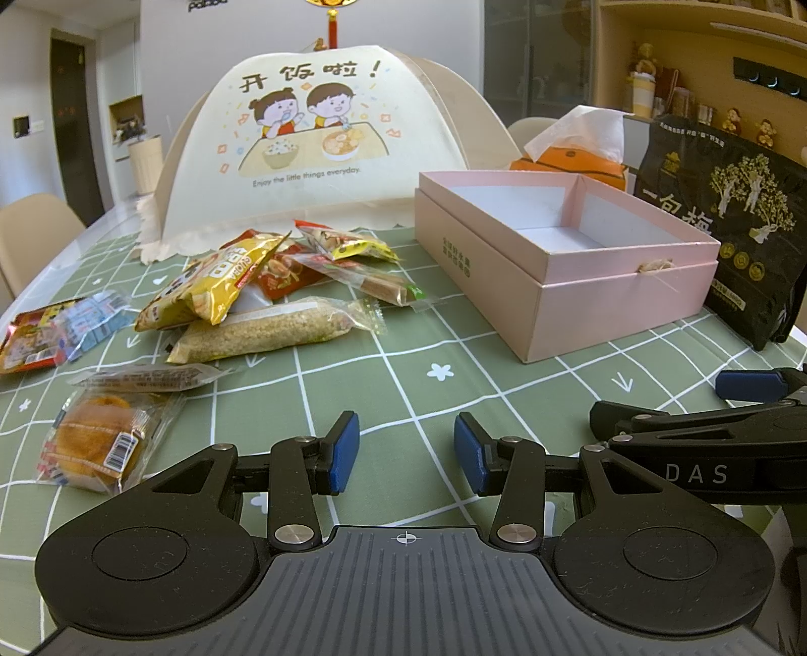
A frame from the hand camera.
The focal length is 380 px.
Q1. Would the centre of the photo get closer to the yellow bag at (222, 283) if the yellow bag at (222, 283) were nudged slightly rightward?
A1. Yes

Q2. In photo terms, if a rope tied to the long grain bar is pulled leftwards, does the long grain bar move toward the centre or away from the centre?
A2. Away from the centre

